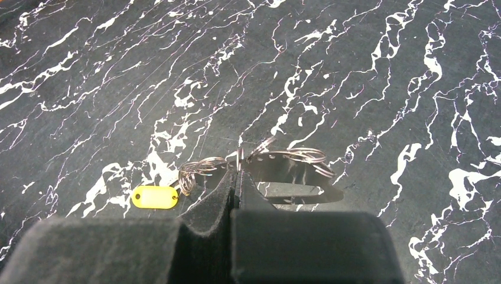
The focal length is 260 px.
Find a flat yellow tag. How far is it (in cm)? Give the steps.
Position in the image: (155, 197)
Edges: (155, 185), (155, 209)
Apparent size = 209 - 185 = 24 px
Real size: about 2.4 cm
Depth = focal length * real size / apparent size = 260 * 2.4 / 24 = 26.0 cm
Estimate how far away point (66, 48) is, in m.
0.363
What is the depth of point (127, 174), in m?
0.278
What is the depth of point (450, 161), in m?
0.250
